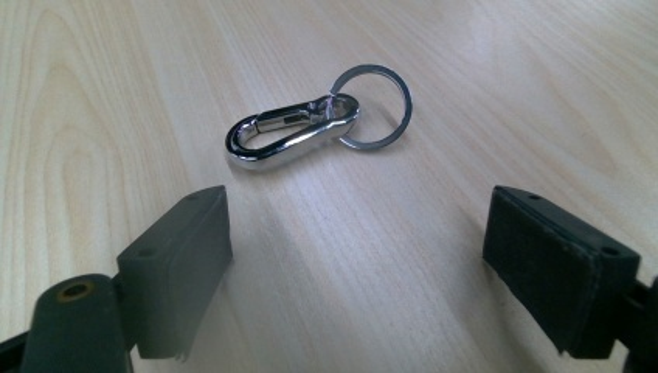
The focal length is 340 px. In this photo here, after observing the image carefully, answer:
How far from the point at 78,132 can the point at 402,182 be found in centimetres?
12.1

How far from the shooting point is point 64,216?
0.109 m

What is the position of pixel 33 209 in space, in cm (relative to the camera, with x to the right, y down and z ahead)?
(-9.7, 0.8, 11.0)

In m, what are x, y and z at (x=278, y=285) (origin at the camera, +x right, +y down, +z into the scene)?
(-0.015, 0.029, 0.099)

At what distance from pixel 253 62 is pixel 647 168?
153mm

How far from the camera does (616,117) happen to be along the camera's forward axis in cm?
12.9

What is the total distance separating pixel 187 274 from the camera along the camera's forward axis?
6.5 centimetres

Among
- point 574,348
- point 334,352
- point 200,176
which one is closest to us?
point 574,348

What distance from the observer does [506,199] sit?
0.079 metres

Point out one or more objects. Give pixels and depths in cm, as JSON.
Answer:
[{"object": "clip", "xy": [292, 131], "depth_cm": 12.6}]

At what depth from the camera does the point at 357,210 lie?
110mm

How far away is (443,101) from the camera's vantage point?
13.3 cm

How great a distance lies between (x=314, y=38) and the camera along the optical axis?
0.498ft

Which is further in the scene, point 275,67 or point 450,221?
point 275,67

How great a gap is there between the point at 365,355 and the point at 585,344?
4.9 cm

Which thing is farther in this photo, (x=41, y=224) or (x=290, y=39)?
(x=290, y=39)

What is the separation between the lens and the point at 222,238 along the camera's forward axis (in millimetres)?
85

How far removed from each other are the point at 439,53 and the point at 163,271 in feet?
0.452
